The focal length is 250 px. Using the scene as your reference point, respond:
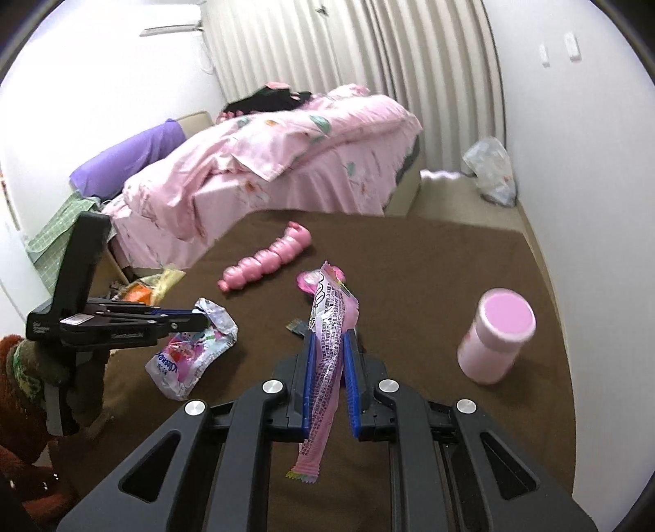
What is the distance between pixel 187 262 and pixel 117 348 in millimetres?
884

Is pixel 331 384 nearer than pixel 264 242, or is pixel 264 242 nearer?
pixel 331 384

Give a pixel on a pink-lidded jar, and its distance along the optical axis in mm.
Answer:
(495, 340), 146 mm

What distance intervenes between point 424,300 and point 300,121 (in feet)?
1.425

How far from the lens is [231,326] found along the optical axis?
23.4 cm

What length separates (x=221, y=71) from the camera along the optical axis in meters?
1.952

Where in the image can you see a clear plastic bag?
[491,172]

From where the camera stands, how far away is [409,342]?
0.224 meters

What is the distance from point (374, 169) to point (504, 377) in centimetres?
67.4

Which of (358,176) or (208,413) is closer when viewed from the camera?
(208,413)

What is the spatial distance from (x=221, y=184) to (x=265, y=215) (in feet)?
0.737

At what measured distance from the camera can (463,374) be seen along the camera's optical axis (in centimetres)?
18.7

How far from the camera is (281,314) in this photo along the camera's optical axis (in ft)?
0.901

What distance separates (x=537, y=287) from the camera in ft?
0.786

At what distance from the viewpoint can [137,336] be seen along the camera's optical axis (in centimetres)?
14.3

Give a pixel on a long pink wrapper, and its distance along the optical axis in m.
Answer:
(328, 368), 0.115 m

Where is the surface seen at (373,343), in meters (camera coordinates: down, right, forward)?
(0.064, 0.043, 0.229)

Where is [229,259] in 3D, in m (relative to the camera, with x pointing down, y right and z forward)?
(-0.025, -0.156, 0.378)

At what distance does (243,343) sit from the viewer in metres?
0.249

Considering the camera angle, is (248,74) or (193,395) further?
(248,74)
